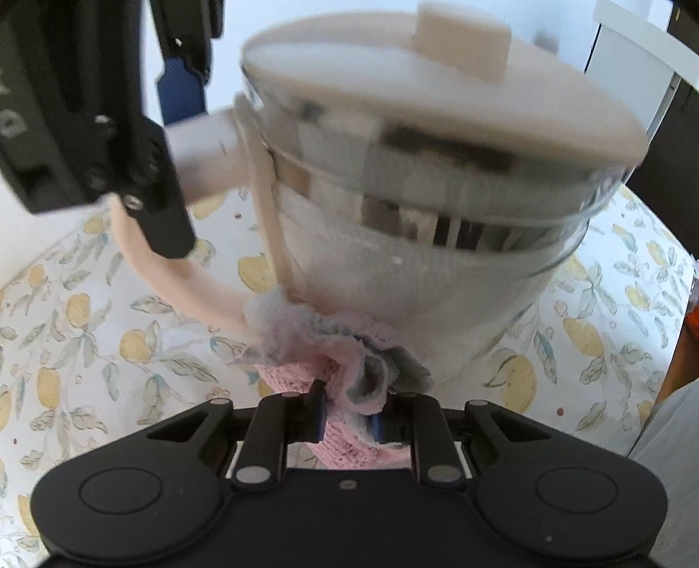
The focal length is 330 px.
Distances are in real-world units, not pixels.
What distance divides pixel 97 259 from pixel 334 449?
0.282 meters

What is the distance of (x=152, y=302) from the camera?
8.75 inches

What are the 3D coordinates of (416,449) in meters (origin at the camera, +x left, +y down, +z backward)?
(-0.015, 0.035, -0.069)

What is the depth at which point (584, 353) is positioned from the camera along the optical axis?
210mm

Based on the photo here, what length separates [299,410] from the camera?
0.098 meters

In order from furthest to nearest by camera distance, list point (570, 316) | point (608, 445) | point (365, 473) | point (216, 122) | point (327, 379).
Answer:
point (570, 316), point (608, 445), point (327, 379), point (216, 122), point (365, 473)

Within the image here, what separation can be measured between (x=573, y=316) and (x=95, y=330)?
0.393m

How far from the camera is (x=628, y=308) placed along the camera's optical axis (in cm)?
23.4

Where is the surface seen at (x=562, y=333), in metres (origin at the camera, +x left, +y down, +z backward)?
(-0.167, 0.027, -0.219)

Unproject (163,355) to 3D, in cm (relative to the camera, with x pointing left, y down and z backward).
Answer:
(12.6, 3.9, -19.8)

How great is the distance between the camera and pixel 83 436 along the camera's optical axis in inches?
6.39

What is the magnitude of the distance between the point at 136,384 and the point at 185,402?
0.138ft

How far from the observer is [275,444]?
0.233 ft

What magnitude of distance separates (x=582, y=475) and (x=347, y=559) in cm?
5.1

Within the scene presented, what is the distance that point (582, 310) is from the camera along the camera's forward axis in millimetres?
231

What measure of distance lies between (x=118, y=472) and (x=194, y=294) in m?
0.092

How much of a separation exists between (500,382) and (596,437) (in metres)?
0.093

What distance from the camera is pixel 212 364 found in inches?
7.78

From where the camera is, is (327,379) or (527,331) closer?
(327,379)

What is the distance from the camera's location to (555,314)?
228 mm

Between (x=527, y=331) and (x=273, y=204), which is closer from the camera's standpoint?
(x=273, y=204)

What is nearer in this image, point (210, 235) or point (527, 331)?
point (527, 331)

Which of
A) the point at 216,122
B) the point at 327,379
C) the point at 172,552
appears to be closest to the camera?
the point at 172,552
